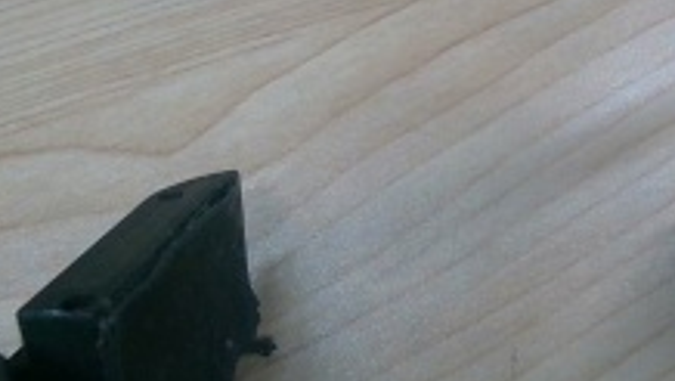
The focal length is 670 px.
Operator: For this image, determine the depth of the surface at (583, 113).
A. 20.3 inches B. 5.1 inches C. 10.2 inches
Robot: B. 5.1 inches
Operator: Give me the range from the camera to the surface at (311, 292).
A. 15.5 inches B. 28.0 inches C. 4.8 inches D. 8.6 inches
Robot: C. 4.8 inches
Operator: What distance is the surface at (422, 205) from the camera at?
A. 2.0 inches B. 5.0 inches C. 3.2 inches D. 7.7 inches
Robot: B. 5.0 inches
Operator: What's the range from the camera to the surface at (292, 7)?
A. 17.7 inches B. 10.2 inches C. 3.4 inches D. 5.9 inches
Robot: D. 5.9 inches
Operator: What's the camera's distance to the surface at (627, 199)?
A. 4.8 inches B. 11.5 inches C. 7.4 inches D. 3.1 inches
Robot: A. 4.8 inches
